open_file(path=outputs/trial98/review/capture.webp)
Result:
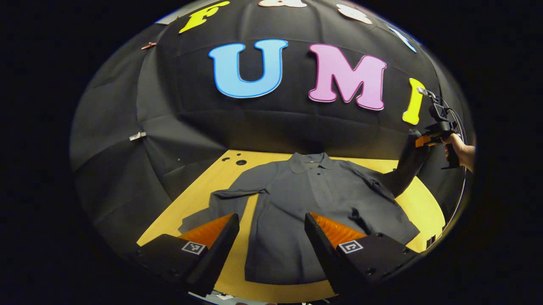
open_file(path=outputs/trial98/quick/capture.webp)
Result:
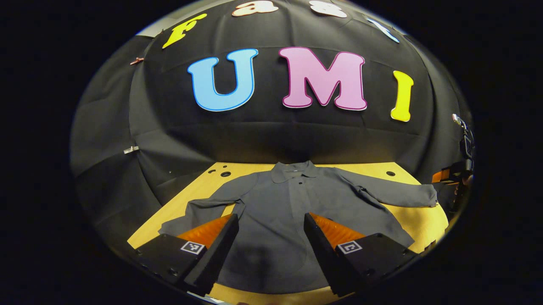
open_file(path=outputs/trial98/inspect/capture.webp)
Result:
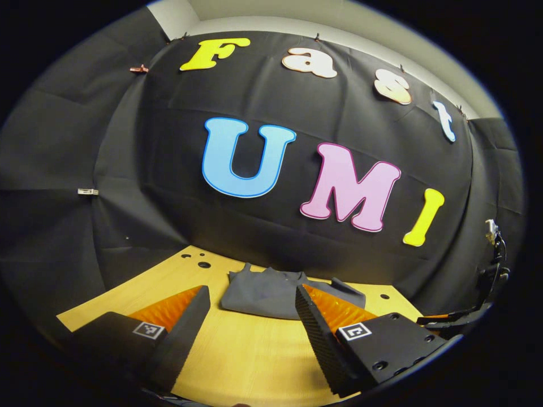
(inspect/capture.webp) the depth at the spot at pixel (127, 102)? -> The depth is 49.2 centimeters.
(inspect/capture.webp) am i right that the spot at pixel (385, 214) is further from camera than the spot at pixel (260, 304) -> yes
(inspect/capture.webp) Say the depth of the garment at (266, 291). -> Roughly 56.8 centimeters from the viewpoint.
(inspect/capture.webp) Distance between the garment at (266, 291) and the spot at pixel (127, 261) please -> They're about 64.4 centimeters apart.
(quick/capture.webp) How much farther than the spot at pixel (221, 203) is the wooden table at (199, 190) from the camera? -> Around 10.5 centimeters deeper.
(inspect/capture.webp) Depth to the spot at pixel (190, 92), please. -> Roughly 57.5 centimeters.
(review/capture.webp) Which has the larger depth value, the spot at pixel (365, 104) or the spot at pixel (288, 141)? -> I think the spot at pixel (288, 141).
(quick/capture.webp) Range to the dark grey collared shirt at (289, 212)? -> Approximately 36.9 centimeters.
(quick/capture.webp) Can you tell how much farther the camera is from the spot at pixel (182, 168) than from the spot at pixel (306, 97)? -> Estimated 24.5 centimeters.
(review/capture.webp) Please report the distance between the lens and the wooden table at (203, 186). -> Roughly 47.4 centimeters from the viewpoint.
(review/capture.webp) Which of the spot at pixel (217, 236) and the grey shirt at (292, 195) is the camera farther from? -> The grey shirt at (292, 195) sits farther back.
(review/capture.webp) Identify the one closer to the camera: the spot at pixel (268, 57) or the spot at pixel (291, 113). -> The spot at pixel (268, 57) is closer.
